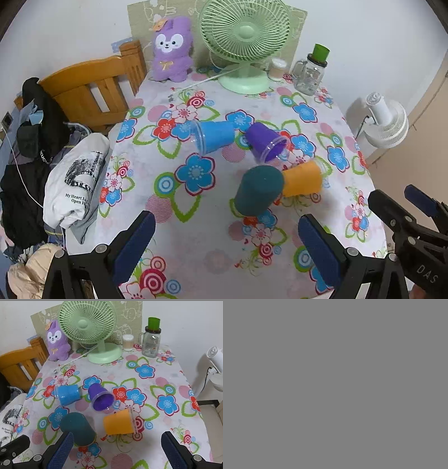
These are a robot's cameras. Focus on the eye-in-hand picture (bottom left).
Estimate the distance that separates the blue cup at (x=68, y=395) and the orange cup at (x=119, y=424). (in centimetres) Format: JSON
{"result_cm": 19.6}
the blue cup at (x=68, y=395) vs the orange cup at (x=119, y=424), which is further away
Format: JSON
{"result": "blue cup"}
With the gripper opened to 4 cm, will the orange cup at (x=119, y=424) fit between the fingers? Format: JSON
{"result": false}
